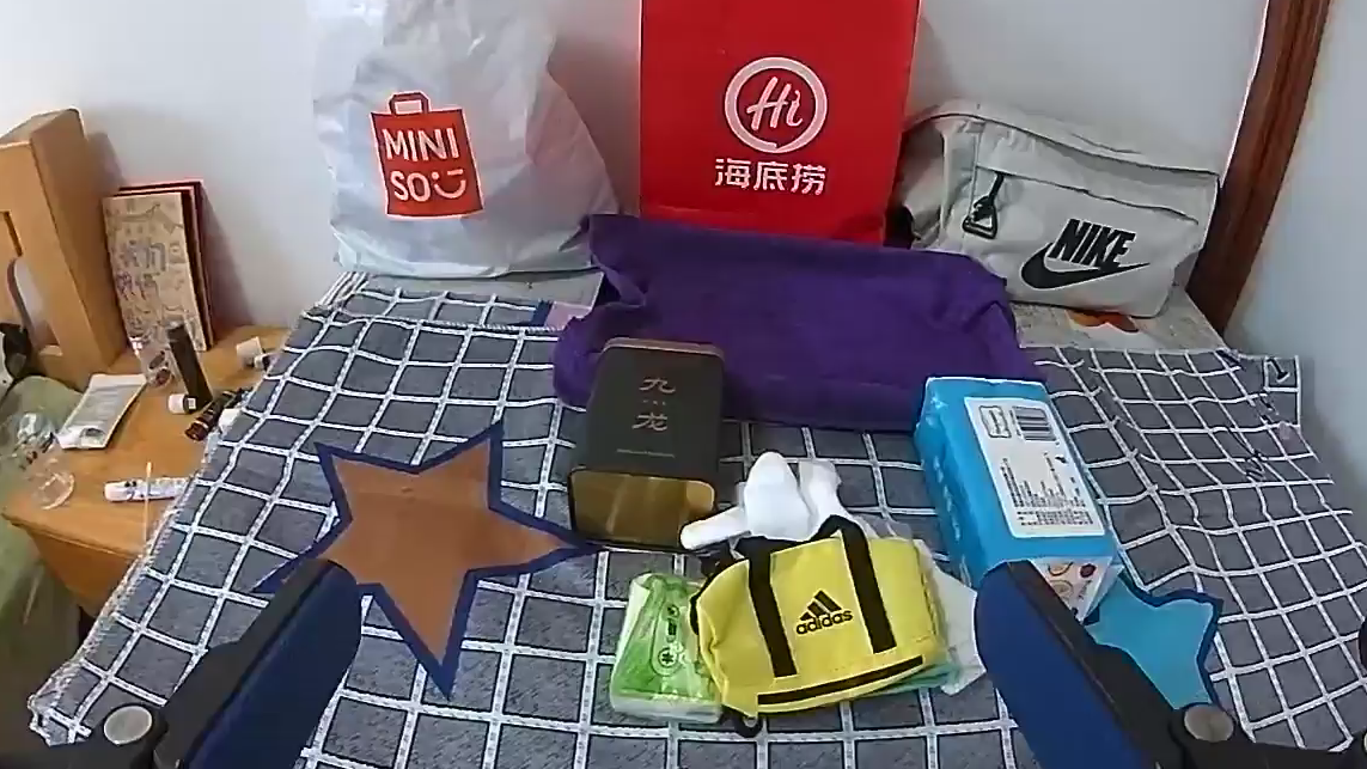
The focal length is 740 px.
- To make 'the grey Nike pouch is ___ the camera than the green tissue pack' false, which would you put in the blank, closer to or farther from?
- Closer to
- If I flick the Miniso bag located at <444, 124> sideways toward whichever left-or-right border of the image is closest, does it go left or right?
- Left
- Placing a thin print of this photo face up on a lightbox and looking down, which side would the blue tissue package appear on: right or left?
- Right
